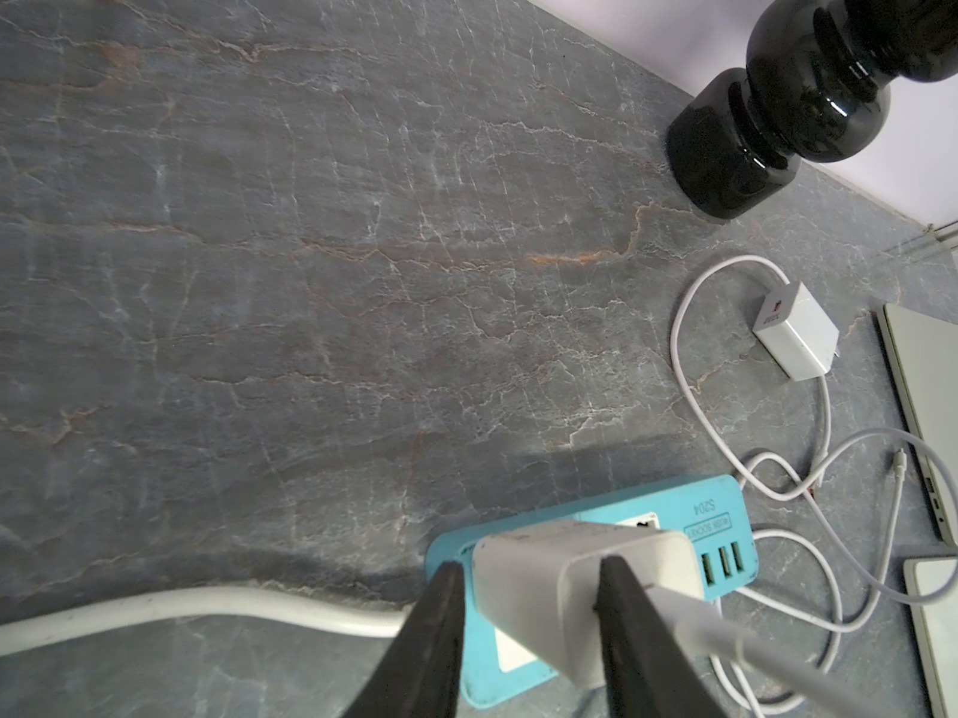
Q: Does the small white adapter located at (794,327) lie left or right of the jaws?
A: right
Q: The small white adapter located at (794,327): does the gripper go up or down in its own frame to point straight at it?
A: down
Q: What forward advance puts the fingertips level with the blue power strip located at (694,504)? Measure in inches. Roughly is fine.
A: around 3 in
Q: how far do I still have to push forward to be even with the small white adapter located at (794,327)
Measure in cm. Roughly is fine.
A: around 20 cm
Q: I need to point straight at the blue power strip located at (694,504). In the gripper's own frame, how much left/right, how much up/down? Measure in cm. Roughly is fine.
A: right 8 cm / down 6 cm
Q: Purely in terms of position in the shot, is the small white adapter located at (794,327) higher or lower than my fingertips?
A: higher
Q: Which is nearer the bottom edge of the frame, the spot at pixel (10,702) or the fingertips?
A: the spot at pixel (10,702)
